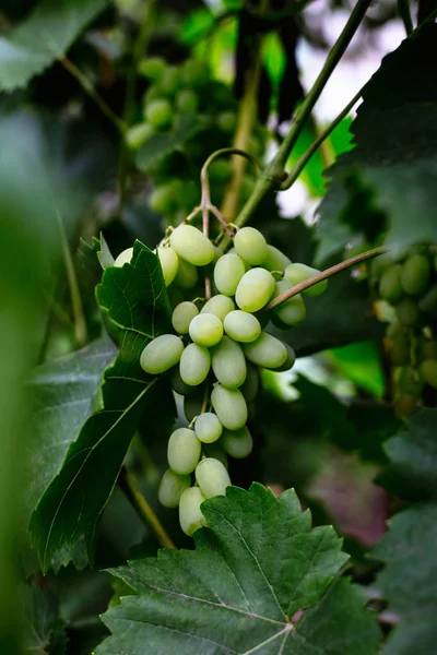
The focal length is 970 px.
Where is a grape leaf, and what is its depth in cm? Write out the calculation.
Pixel: (115, 418)
Edges: (46, 569), (151, 251)
Apparent span = √((151 − 46)² + (569 − 251)²) = 335 px
Actual span ≈ 14.2 cm
Distance = focal length × actual span / apparent span = 970 × 14.2 / 335 = 41.1 cm
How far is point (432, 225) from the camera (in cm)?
31.8
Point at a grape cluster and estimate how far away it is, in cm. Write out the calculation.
Pixel: (219, 352)
Edges: (188, 533), (243, 227)
Apparent span = √((243 − 188)² + (533 − 227)²) = 311 px
Actual span ≈ 13.5 cm
Distance = focal length × actual span / apparent span = 970 × 13.5 / 311 = 42.1 cm
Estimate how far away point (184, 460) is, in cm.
41.5
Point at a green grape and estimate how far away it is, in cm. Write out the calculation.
Pixel: (228, 362)
Edges: (224, 336), (233, 386)
Apparent span = √((233 − 224)² + (386 − 336)²) = 51 px
Actual span ≈ 2.2 cm
Distance = focal length × actual span / apparent span = 970 × 2.2 / 51 = 41.8 cm
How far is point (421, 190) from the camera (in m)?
0.33
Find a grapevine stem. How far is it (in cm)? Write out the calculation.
Pixel: (322, 277)
Edges: (260, 312), (384, 248)
Apparent span = √((384 − 260)² + (312 − 248)²) = 140 px
Actual span ≈ 6.0 cm
Distance = focal length × actual span / apparent span = 970 × 6.0 / 140 = 41.6 cm
